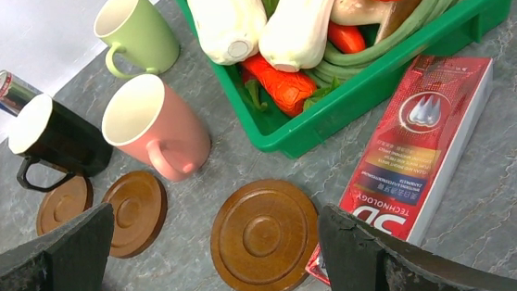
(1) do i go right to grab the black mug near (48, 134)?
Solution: no
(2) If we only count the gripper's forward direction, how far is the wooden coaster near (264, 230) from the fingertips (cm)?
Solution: 8.9
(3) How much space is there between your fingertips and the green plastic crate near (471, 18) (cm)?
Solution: 26.8
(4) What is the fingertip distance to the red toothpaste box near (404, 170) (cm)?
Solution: 17.6
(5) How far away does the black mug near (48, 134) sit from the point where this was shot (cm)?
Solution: 43.2
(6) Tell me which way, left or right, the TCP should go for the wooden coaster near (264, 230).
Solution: right
